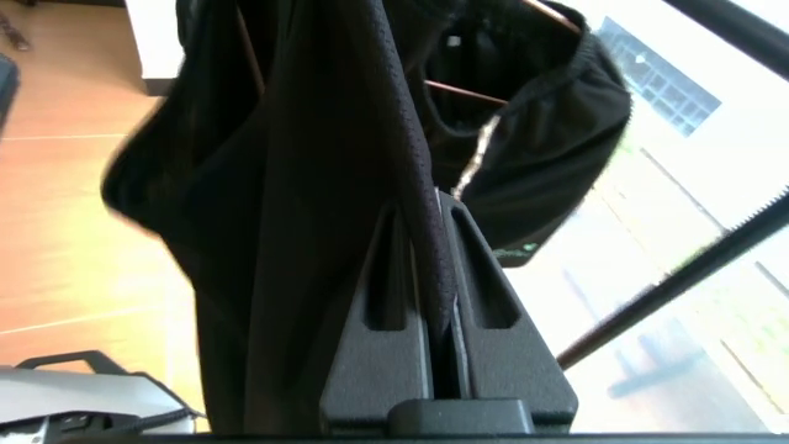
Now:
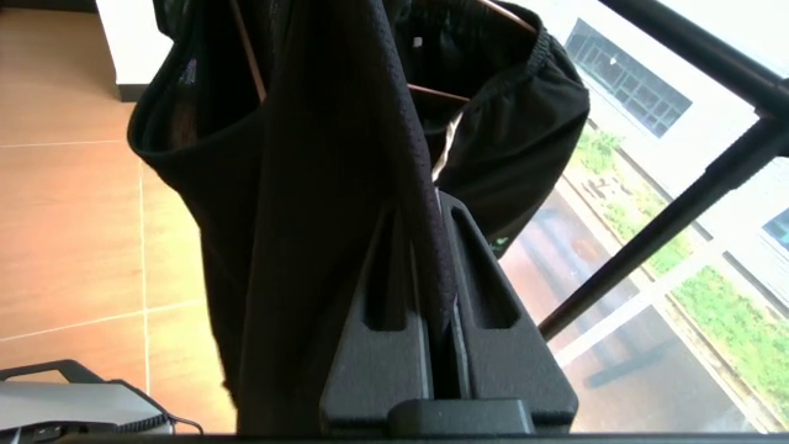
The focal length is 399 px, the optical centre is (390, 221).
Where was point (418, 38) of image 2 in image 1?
[454, 38]
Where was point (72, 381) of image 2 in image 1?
[97, 372]
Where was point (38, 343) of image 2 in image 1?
[66, 331]
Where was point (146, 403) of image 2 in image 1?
[167, 397]
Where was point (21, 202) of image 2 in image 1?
[51, 194]
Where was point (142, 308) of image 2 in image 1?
[165, 301]
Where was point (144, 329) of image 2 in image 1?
[166, 322]
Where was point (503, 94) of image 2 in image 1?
[541, 97]
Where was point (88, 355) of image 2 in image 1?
[113, 346]
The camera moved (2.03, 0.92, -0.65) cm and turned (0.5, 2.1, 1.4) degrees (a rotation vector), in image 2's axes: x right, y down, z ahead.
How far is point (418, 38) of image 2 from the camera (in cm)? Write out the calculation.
Same point in image 1: (454, 38)
Lens distortion: small
Without the rotation = (454, 38) rotated by (-0.5, -2.1, -1.4) degrees = (434, 42)
Shift in x = 434 − 418 = 16 px
Pixels from centre = 434 − 390 = 44 px
Depth = (focal length × move right − pixels from centre × move ahead) ÷ shift = (399 × 2.03 − 44 × (-0.65)) ÷ 16 = (809.97 − (-28.6)) ÷ 16 = 838.57 ÷ 16 = 52.4 cm
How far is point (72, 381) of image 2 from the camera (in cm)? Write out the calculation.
Same point in image 1: (97, 372)
Lens distortion: small
Without the rotation = (97, 372) rotated by (-0.5, -2.1, -1.4) degrees = (77, 388)
Shift in y = 388 − 381 = 7 px, too small to triangulate
Estimated depth ≈ 87.9 cm
